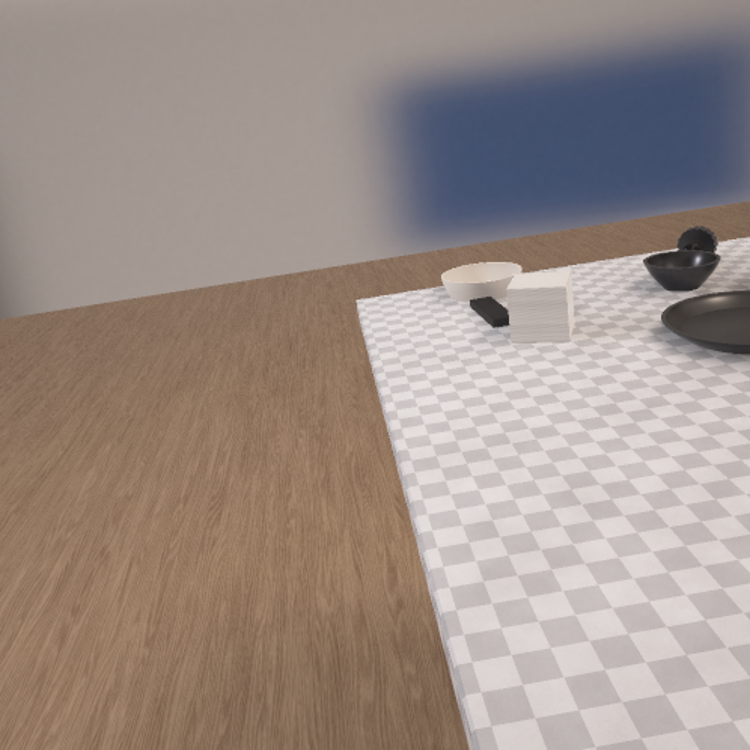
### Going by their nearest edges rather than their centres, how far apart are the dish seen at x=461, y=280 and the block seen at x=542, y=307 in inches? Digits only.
4.2

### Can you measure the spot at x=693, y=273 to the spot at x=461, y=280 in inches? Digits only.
12.1

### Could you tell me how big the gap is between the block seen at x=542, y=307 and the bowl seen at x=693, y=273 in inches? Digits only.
5.1

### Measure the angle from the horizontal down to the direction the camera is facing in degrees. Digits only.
21

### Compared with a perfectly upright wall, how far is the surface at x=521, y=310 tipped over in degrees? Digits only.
0

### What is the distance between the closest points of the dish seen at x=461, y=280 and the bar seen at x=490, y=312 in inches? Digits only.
0.3

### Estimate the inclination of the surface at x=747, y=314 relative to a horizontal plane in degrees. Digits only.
1

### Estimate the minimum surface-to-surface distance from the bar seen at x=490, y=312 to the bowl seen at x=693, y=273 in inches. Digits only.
7.0

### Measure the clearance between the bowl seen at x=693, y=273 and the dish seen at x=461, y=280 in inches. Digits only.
5.9

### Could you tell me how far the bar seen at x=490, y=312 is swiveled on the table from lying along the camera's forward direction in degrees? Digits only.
6

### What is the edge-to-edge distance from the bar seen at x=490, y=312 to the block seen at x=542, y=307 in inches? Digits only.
0.3

